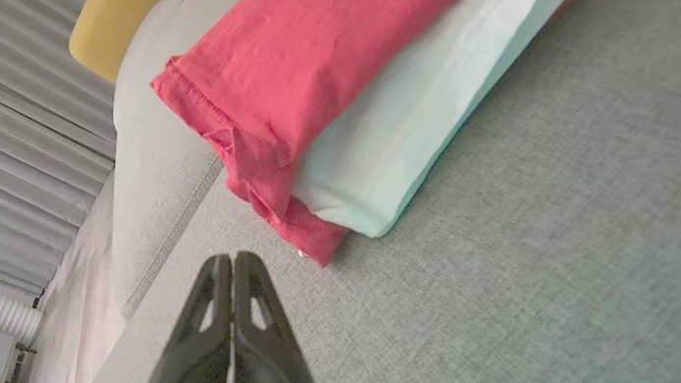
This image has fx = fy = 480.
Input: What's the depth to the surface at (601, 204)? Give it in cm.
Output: It's roughly 15.4cm from the lens.
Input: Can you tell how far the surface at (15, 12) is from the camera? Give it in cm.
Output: 293.3cm, roughly.
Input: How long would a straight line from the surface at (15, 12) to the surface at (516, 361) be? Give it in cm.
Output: It's about 377.5cm.
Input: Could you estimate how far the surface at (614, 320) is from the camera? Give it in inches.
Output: Somewhere near 5.4in.
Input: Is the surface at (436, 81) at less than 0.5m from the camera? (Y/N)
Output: Y
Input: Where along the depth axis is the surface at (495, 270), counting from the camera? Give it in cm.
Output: I'd estimate 16.5cm.
